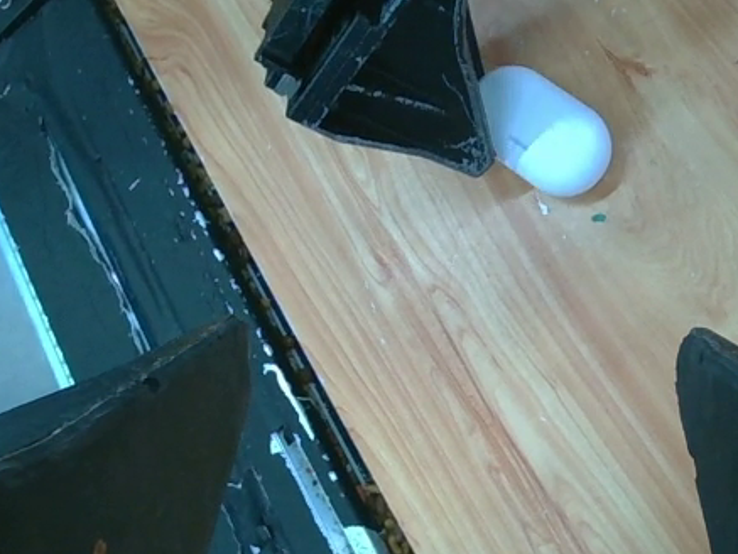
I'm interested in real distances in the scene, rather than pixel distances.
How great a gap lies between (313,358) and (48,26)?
0.890 feet

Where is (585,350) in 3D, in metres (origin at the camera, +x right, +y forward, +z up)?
(0.092, 0.299, -0.031)

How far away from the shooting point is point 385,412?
0.343 m

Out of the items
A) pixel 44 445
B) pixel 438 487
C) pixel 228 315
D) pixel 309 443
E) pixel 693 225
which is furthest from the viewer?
pixel 228 315

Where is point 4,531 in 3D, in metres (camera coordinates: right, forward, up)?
(-0.037, 0.082, -0.026)

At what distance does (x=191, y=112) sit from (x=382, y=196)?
0.420ft

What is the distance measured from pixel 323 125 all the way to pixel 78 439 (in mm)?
181

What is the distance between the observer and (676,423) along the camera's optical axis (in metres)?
0.279

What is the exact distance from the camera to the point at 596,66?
0.302 m

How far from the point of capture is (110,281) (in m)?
0.425

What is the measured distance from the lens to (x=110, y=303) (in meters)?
0.425

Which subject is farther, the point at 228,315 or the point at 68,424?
the point at 228,315

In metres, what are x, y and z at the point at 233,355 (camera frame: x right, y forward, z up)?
(-0.025, 0.147, -0.015)

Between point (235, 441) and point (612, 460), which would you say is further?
point (612, 460)

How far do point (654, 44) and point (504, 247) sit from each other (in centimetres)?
10.9

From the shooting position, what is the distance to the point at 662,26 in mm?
289

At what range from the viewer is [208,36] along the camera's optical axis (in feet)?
1.336

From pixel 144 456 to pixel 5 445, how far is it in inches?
0.80

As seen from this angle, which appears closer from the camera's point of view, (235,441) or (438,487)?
(235,441)

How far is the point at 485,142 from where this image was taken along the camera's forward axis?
0.282 metres

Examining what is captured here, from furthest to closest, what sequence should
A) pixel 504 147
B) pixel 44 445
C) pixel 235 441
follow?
pixel 504 147, pixel 235 441, pixel 44 445

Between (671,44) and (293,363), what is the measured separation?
232 millimetres

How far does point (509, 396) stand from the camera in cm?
31.4
